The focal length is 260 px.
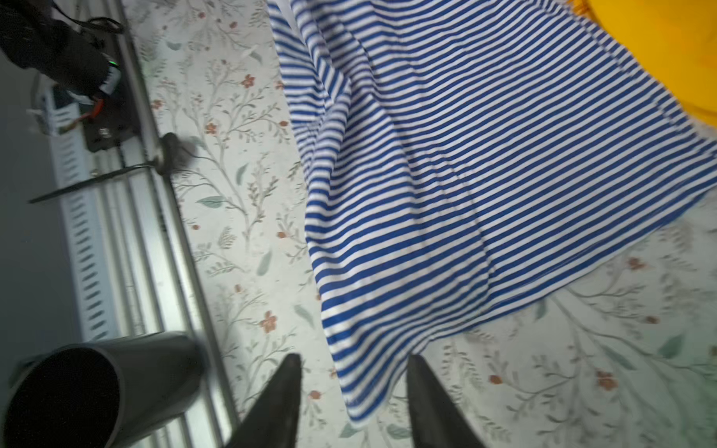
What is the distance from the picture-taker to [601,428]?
232 mm

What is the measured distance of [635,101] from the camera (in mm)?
280

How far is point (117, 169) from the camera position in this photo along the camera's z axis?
0.334m

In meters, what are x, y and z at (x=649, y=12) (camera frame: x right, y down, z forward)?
(0.326, -0.221, 0.297)

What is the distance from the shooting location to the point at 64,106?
0.367 metres

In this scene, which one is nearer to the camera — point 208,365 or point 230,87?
point 208,365

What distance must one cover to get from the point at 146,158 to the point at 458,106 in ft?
1.298

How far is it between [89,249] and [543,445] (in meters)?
0.518

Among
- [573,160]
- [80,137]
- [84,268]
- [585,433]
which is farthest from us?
[80,137]

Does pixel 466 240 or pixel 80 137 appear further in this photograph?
pixel 80 137

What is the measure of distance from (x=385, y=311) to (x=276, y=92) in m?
0.290

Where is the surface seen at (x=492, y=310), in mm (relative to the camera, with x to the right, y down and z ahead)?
(129, 78, 256)

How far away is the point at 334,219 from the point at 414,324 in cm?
11.2

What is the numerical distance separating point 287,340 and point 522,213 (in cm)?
26.8

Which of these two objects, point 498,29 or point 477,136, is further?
point 498,29

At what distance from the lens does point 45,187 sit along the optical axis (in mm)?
334

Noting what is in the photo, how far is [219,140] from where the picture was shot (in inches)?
13.04

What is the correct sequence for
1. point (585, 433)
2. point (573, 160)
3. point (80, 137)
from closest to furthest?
1. point (585, 433)
2. point (573, 160)
3. point (80, 137)

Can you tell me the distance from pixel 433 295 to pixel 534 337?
113 millimetres

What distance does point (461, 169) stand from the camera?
28.0cm

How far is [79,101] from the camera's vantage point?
33.5cm

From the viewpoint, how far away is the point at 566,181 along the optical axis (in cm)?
27.0

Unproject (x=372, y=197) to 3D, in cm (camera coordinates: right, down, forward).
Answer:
(1.3, -2.4, 24.9)
